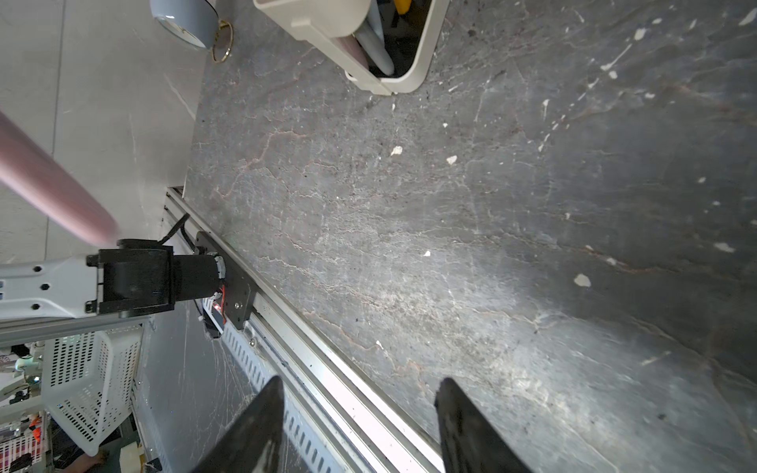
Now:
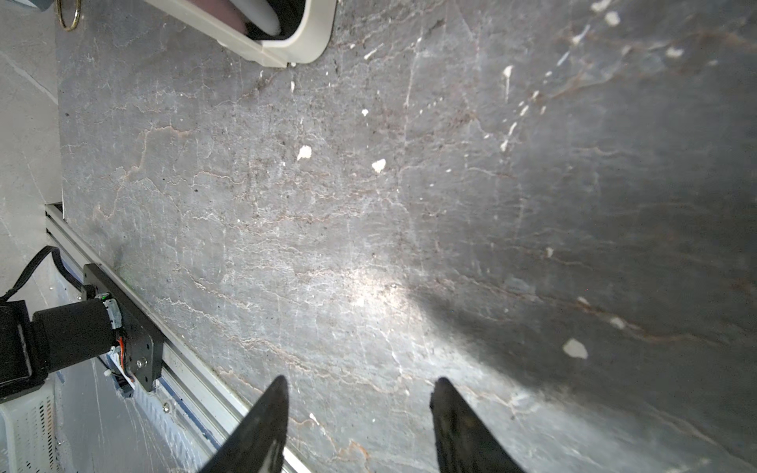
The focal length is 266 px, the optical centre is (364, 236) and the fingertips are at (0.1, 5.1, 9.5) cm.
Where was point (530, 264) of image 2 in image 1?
[554, 224]
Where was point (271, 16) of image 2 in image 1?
[389, 63]
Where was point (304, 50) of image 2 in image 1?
[407, 84]
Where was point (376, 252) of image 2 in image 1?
[443, 218]
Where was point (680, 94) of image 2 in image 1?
[652, 119]
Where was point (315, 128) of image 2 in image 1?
[407, 134]
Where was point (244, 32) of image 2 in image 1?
[370, 72]
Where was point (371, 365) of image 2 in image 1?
[431, 300]
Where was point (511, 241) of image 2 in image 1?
[542, 209]
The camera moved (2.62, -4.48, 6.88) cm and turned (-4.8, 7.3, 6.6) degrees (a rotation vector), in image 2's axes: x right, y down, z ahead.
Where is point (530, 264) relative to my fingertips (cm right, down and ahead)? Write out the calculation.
Match in image 1: (554, 224)
Lens distortion: small
Corrected for the turn = (554, 224) rotated by (4.8, -7.3, -6.6) degrees = (505, 185)
Disparity in y = 185 - 264 = -79 px
Pixels from centre = 185 - 236 = -51 px
Depth = (focal length * move down - pixels from centre * move ahead) / disparity = (266 * (-4.48) - (-51) * 6.88) / (-79) = (-1191.68 - (-350.88)) / (-79) = -840.8 / (-79) = 10.6 cm
Right of the camera = (x - centre x) * depth / focal length = (530 - 364) * 10.6 / 266 = 6.6 cm
Down from the camera = (y - centre y) * depth / focal length = (264 - 236) * 10.6 / 266 = 1.1 cm
Offset = (right, down, depth) - fingertips = (6.6, 1.1, 10.6) - (0.1, 5.1, 9.5) = (6.5, -4.0, 1.1) cm
Between the fingers? no
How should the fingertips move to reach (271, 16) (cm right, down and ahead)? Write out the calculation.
Match in image 1: (389, 63)
Lens distortion: small
Corrected for the turn = (389, 63) rotated by (4.8, -7.3, -6.6) degrees = (333, 29)
Disparity in x = 333 - 271 = 62 px
Pixels from centre = 333 - 364 = -31 px
Depth = (focal length * move right - pixels from centre * move ahead) / disparity = (266 * 2.62 - (-31) * 6.88) / 62 = (696.92 - (-213.28)) / 62 = 910.2 / 62 = 14.7 cm
Right of the camera: about -5.2 cm
Down from the camera: about -11.4 cm
Offset = (right, down, depth) - fingertips = (-5.2, -11.4, 14.7) - (0.1, 5.1, 9.5) = (-5.3, -16.5, 5.2) cm
Between the fingers? no
